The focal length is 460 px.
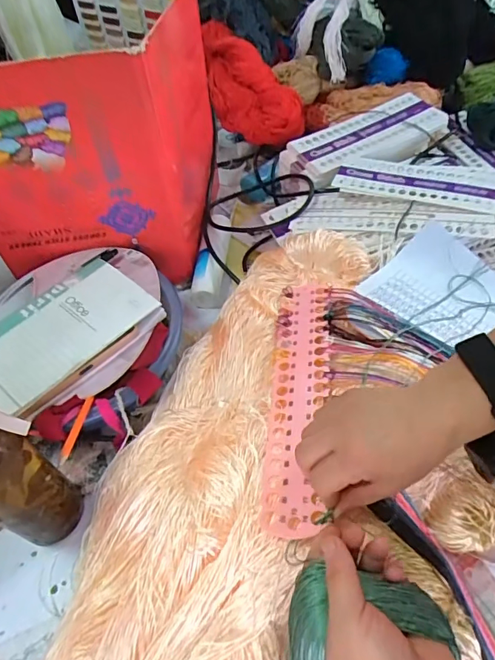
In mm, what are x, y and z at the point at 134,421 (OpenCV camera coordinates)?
(-131, 107, 540)

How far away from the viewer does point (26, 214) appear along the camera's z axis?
57.6 centimetres

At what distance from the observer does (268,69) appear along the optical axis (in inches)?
35.34

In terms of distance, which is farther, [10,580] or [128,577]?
[10,580]

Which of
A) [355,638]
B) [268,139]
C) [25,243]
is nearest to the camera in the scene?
[355,638]

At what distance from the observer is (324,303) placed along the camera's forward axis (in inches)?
20.93

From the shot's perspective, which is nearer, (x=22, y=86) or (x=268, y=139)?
(x=22, y=86)

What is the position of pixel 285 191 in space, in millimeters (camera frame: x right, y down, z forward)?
(63, -229, 767)

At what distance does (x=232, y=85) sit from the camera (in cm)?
90.1

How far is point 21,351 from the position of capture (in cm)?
49.3

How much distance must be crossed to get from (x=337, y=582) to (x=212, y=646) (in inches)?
4.93

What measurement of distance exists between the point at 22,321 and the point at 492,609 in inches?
21.50

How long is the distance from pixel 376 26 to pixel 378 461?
937 mm

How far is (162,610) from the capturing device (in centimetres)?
36.7

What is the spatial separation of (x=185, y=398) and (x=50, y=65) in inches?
13.82

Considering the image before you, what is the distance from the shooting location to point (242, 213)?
799 mm

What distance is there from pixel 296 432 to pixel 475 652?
0.210m

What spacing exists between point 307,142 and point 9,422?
1.983 ft

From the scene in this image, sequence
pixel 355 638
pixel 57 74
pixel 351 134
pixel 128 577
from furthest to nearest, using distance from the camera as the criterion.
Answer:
pixel 351 134 > pixel 57 74 > pixel 128 577 > pixel 355 638

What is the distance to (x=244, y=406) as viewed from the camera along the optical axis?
0.468m

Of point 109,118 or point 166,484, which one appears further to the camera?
point 109,118

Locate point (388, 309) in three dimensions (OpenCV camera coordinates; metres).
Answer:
(0.153, -0.022, 0.504)

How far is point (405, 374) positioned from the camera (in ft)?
1.409
